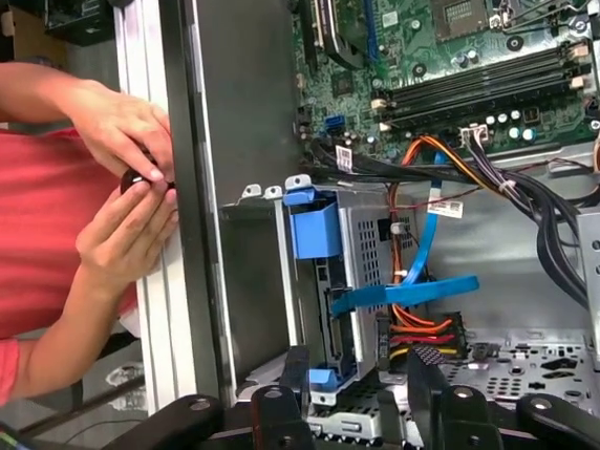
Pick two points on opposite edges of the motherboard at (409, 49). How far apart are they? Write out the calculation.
Actual size: about 24.9 cm
Edges: (296, 57), (591, 37)
Size in the image = sqrt((591 - 296)^2 + (57 - 37)^2) = 296 px
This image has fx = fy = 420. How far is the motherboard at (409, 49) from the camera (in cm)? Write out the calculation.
Depth = focal length * actual size / size in the image = 420 * 24.9 / 296 = 35.3 cm
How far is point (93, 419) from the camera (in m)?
1.847
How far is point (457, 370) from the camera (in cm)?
28.6
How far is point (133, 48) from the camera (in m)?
0.551
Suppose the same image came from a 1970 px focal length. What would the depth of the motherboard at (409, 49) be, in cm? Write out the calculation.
Depth = focal length * actual size / size in the image = 1970 * 24.9 / 296 = 165.7 cm
